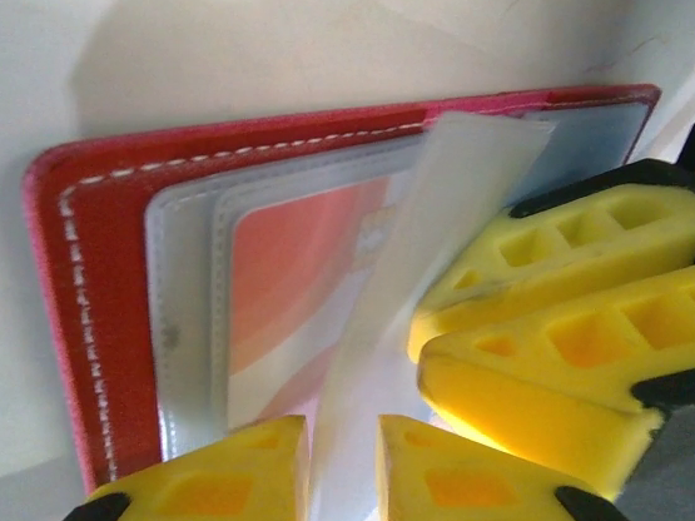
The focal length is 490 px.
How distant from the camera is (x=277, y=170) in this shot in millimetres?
69

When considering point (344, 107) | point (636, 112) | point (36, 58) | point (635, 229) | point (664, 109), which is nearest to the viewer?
point (36, 58)

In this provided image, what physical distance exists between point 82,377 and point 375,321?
5.6cm

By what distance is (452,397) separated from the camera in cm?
9.2

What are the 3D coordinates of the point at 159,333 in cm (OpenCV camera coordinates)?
(-2.7, 1.0, 6.9)

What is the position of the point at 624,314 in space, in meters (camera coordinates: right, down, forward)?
(0.047, 0.009, 0.085)

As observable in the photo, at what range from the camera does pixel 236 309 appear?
77 millimetres

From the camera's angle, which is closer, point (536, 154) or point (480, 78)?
point (480, 78)

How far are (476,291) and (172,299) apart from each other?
0.060 m

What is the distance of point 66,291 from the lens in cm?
5.7

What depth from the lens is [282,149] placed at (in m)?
0.068

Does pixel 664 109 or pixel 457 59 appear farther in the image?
pixel 664 109

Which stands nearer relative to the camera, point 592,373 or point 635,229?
point 592,373

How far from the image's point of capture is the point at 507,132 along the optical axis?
10.1 cm

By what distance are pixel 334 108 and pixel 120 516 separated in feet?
0.198

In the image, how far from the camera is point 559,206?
111 millimetres

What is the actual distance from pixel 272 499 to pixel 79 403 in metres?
0.030

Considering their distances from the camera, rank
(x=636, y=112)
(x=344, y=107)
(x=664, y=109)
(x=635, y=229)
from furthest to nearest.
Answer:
(x=664, y=109) > (x=636, y=112) > (x=635, y=229) > (x=344, y=107)

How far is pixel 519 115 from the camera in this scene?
0.337 ft

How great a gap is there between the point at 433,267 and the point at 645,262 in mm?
41

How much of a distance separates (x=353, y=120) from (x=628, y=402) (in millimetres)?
58

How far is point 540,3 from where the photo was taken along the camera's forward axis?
0.091 metres

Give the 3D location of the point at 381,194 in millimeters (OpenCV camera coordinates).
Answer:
(6, -12, 87)
